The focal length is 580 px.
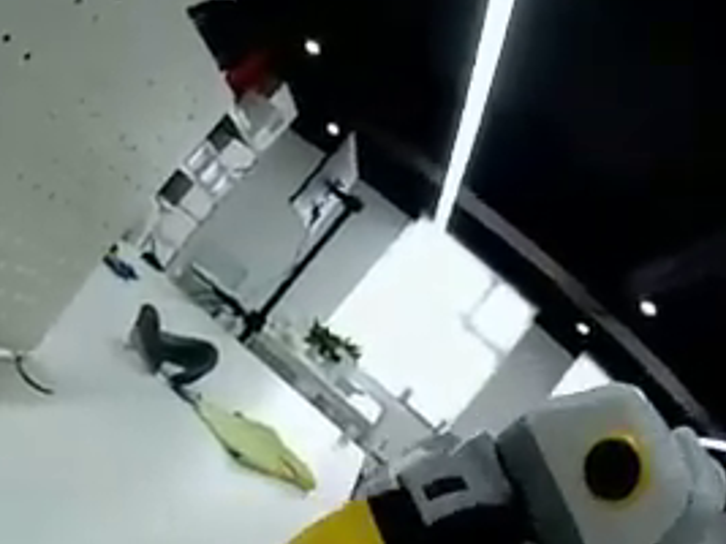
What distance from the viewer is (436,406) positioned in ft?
19.654

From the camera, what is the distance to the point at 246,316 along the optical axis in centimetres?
220.6

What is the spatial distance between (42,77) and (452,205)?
5190 millimetres

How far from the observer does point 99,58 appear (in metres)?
0.389

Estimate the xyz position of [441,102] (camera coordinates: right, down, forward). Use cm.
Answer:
(65.5, -136.1, 445.9)

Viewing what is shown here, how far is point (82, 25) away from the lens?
352 mm

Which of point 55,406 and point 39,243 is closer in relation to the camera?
point 39,243

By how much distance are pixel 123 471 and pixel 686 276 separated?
4215 millimetres

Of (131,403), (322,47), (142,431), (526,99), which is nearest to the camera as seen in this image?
(142,431)

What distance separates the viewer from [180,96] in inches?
20.18

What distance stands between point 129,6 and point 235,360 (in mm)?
1352

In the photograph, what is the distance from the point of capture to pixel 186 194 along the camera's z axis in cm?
467.2

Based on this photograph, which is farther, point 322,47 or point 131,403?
point 322,47

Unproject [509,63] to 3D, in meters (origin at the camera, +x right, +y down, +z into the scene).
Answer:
(0.984, -1.359, 3.511)

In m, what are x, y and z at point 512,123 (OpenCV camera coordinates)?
(1.122, -1.101, 4.074)

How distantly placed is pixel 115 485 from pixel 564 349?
6212mm

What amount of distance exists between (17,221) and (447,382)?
19.255ft

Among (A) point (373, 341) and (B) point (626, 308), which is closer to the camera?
(B) point (626, 308)

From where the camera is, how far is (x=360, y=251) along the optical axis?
627.0cm

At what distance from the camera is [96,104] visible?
42.0 cm

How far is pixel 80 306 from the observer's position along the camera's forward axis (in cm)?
90.1

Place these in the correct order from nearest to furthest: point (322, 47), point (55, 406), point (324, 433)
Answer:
point (55, 406) → point (324, 433) → point (322, 47)

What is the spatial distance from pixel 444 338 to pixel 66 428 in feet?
18.922
